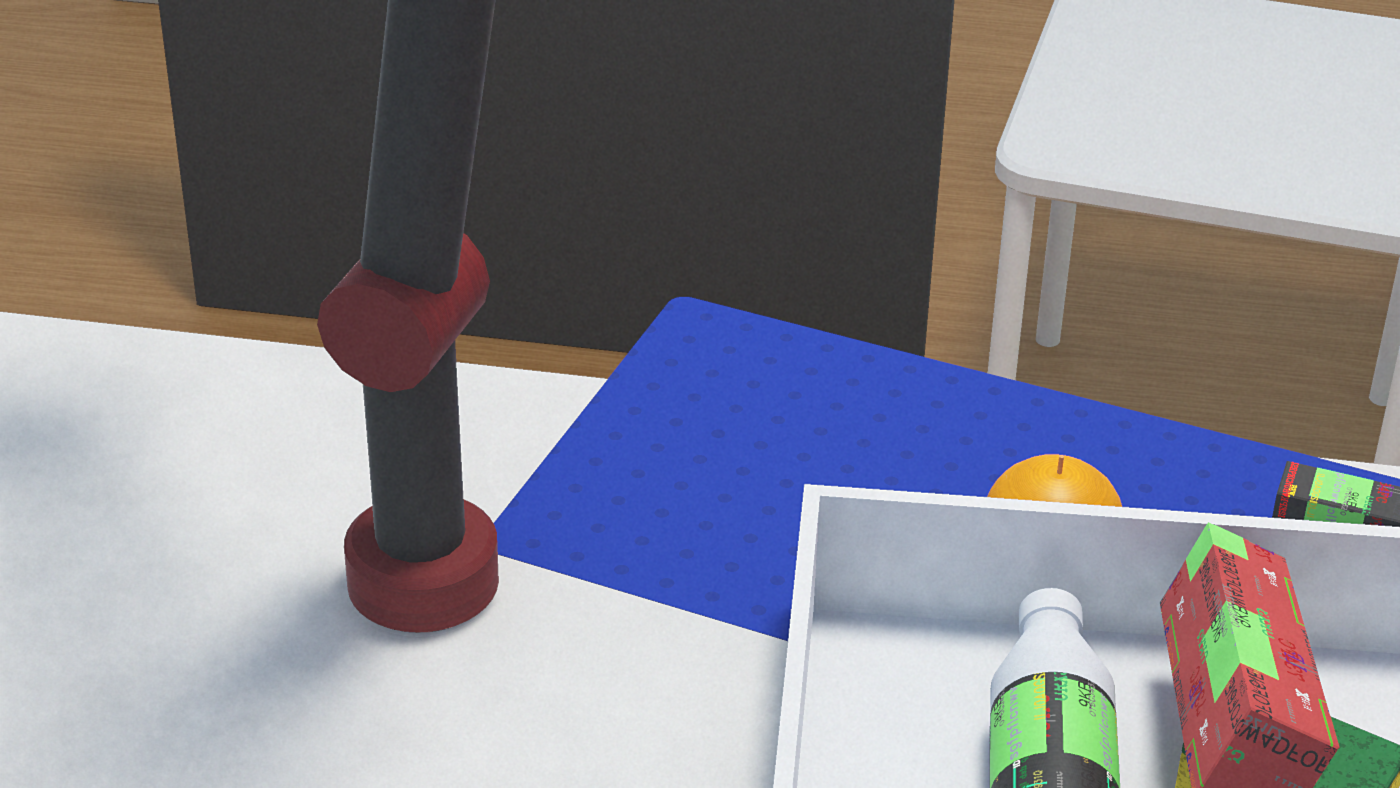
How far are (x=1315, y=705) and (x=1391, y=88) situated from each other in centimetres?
153.4

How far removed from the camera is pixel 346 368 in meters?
1.135

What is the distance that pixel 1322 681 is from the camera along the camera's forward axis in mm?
1194

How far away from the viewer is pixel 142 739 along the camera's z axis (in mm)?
1155

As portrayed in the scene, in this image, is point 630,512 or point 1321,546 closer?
point 1321,546

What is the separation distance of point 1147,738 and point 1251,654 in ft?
0.427

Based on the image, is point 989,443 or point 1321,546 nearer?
point 1321,546

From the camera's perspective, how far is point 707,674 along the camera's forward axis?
3.925 feet

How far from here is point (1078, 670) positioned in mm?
1116

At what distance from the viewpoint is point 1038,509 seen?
1182mm

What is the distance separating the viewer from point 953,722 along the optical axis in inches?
45.96

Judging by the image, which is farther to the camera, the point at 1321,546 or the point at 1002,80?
the point at 1002,80

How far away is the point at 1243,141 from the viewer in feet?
7.711

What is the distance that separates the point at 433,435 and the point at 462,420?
192 mm

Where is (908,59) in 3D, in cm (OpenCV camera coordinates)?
(21.5, -34.5, 256.7)

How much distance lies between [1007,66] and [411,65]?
8.048 ft

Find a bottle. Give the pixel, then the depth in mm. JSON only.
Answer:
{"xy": [1053, 703], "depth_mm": 1096}

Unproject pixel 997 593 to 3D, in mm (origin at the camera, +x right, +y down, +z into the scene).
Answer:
(145, 97, 1213)
